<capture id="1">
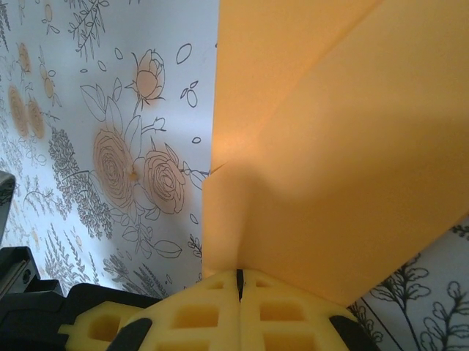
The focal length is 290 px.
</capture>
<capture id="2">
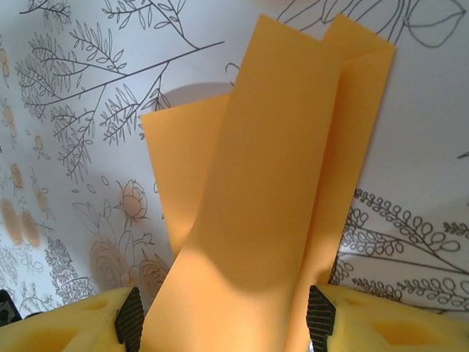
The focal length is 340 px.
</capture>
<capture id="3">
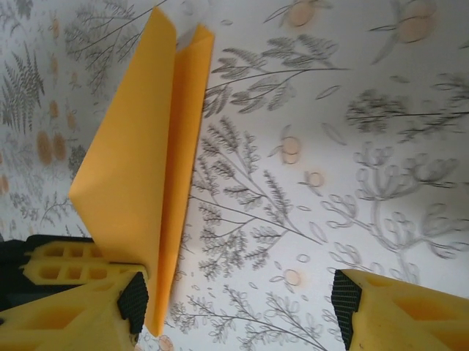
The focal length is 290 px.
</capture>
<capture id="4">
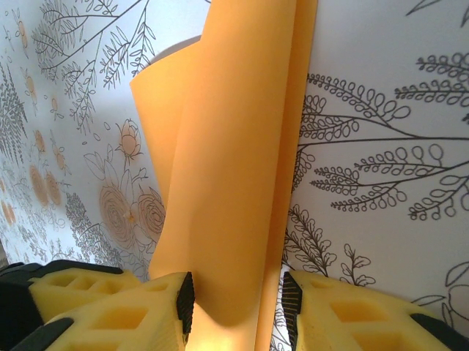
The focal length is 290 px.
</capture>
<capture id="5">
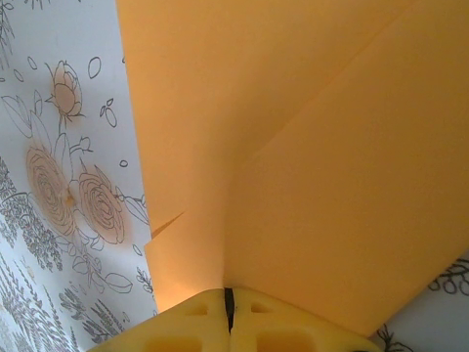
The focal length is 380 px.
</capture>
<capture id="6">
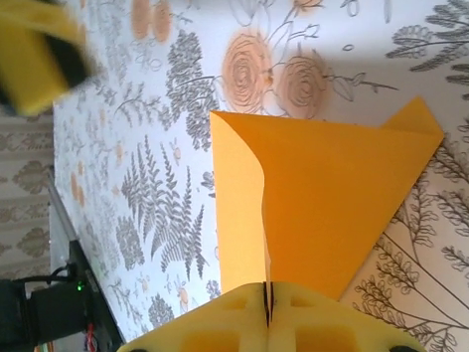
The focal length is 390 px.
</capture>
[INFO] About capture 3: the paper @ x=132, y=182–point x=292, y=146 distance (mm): 86
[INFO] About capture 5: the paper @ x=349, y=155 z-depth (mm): 60
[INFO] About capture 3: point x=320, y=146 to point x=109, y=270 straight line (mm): 135
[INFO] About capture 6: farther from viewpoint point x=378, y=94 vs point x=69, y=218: point x=69, y=218
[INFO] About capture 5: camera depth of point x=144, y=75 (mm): 86
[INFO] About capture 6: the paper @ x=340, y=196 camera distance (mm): 120
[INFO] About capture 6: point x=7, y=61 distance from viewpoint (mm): 170
